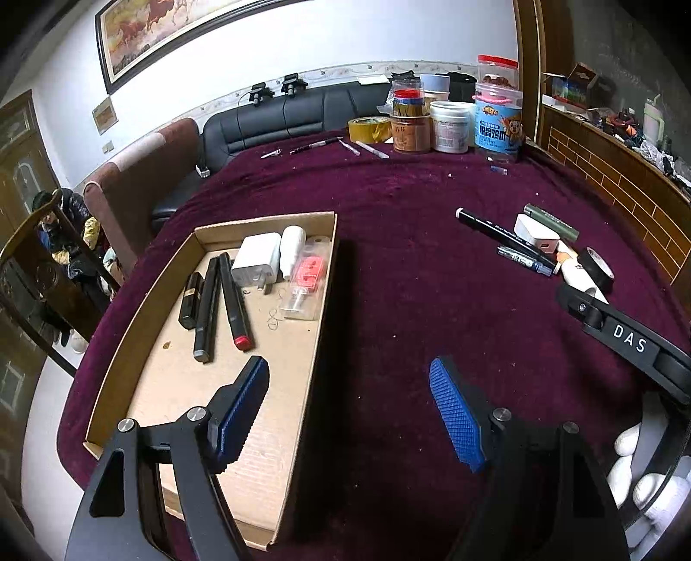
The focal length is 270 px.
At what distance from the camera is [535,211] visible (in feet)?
0.813

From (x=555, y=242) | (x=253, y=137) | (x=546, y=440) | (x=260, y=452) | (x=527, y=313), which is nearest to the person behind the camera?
(x=546, y=440)

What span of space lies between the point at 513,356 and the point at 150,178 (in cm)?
160.7

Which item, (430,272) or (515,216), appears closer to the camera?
(430,272)

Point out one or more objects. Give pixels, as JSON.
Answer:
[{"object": "shallow brown cardboard tray", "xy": [315, 326]}]

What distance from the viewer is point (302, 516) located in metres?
0.120

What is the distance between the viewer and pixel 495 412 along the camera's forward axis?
0.230 ft

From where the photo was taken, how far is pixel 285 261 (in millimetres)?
258

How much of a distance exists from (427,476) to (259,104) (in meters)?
1.736

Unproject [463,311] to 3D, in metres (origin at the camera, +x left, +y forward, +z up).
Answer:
(-0.100, 0.212, -0.018)

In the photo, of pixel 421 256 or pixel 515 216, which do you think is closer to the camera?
pixel 421 256

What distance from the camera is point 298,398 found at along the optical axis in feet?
0.586

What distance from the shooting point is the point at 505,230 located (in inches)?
10.11

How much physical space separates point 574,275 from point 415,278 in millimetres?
172

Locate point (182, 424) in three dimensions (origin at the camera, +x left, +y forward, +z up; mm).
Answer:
(51, 62, -41)

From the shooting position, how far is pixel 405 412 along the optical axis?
16.3 centimetres

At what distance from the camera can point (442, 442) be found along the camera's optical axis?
0.474ft

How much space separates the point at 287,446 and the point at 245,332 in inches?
3.95
